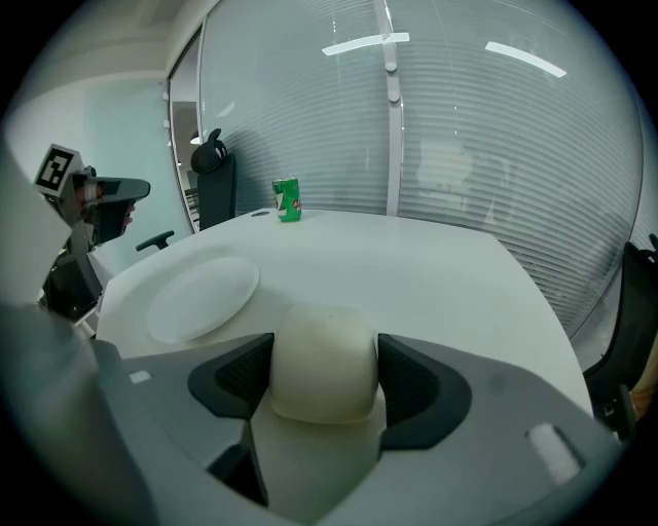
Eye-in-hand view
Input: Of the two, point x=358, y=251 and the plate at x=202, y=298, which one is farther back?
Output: Point x=358, y=251
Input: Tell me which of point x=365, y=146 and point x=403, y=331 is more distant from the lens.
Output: Point x=365, y=146
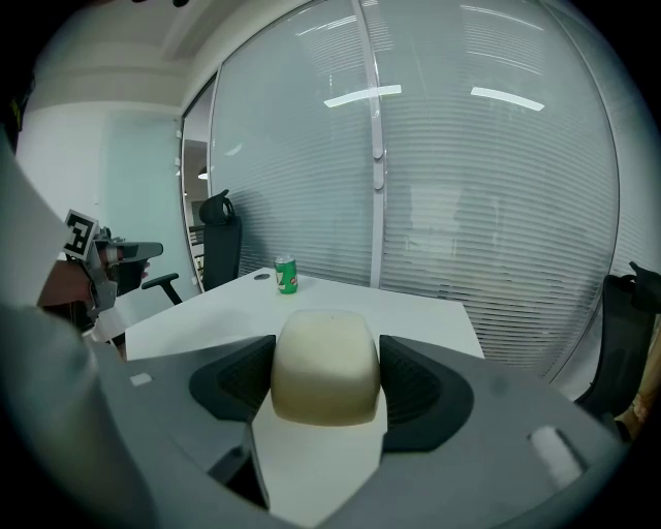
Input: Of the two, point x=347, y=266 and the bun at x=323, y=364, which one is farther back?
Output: Point x=347, y=266
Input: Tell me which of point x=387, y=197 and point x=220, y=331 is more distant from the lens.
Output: Point x=387, y=197
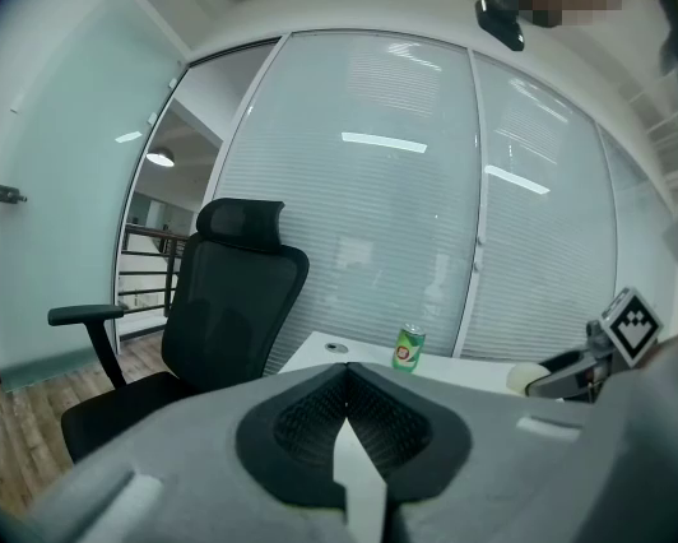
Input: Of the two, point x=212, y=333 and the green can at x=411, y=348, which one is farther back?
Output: Point x=212, y=333
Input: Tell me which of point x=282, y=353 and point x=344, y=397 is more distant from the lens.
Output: Point x=282, y=353
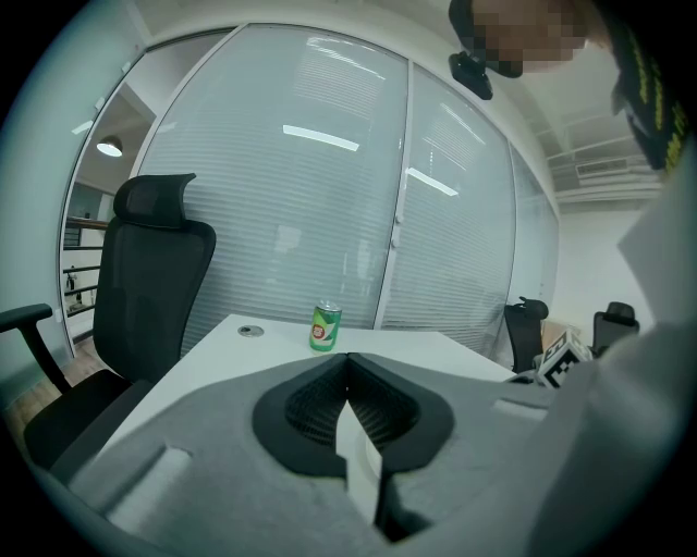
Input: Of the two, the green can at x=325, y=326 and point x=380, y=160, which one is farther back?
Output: Point x=380, y=160
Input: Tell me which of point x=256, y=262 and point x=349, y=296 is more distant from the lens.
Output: Point x=349, y=296
